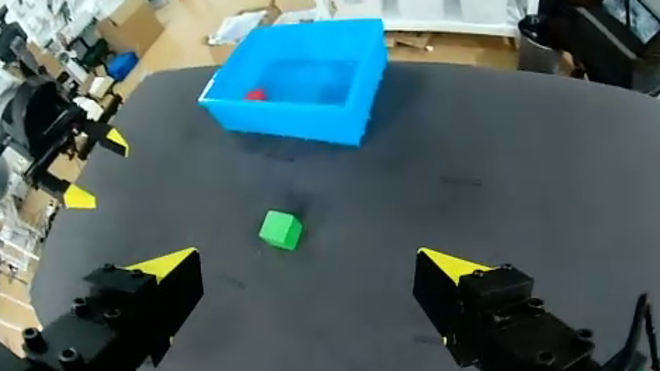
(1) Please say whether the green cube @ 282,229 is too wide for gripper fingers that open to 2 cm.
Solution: Yes.
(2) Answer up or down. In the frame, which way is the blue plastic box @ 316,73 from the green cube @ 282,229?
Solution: up
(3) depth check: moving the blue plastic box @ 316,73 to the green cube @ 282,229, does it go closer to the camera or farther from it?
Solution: closer
